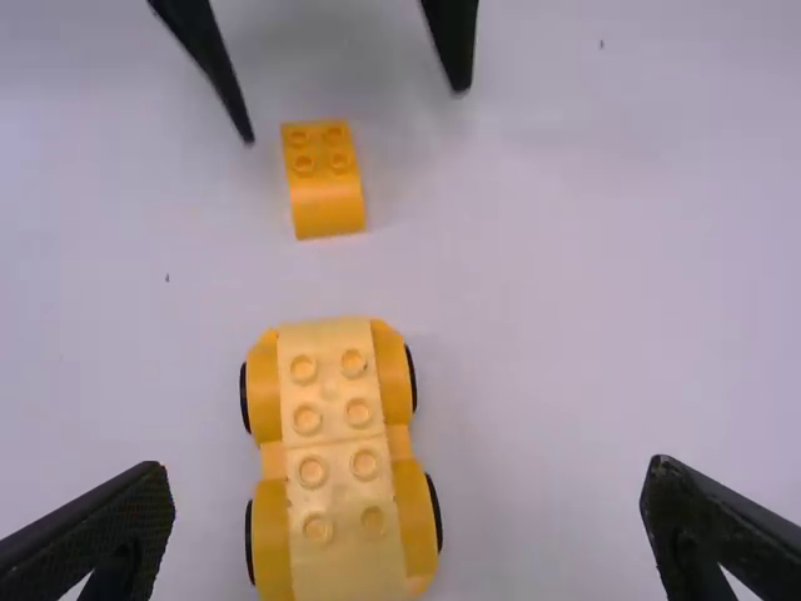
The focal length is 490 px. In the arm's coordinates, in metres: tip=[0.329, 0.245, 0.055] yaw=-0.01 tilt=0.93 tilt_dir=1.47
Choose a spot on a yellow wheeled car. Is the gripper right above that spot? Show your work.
Yellow wheeled car: at (337, 465)
Spot straight below the gripper: (384, 510)
Error right in the image: about -0.014 m
Error up in the image: about 0.013 m
Image right, in the arm's axes = (cos(yaw), sin(yaw)) = (cos(-0.01), sin(-0.01)) = (1.000, -0.010)
Image up, in the arm's axes = (-sin(yaw), cos(yaw)) = (0.010, 1.000)
Move = error right * image right + error up * image up = -0.014 * (1.000, -0.010) + 0.013 * (0.010, 1.000) = (-0.014, 0.013) m
Goal = tip + move = (0.329, 0.245) + (-0.014, 0.013) = (0.315, 0.258) m
Length of the move = sqrt((-0.014)^2 + 0.013^2) = 0.019 m
Lined up (within 0.02 m)? 0.019 < 0.02, so yes
